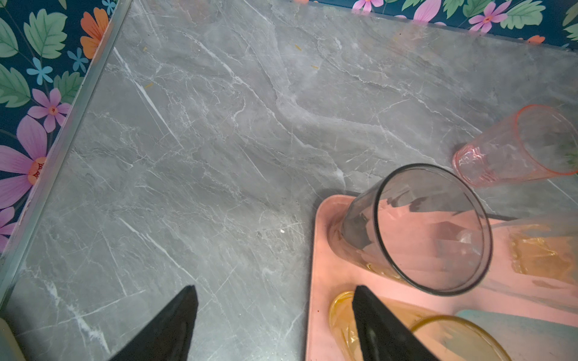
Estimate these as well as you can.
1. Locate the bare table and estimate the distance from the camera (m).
[187, 156], 0.29 m
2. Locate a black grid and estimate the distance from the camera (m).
Not found.
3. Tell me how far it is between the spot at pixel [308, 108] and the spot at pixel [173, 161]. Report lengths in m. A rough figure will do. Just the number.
0.22
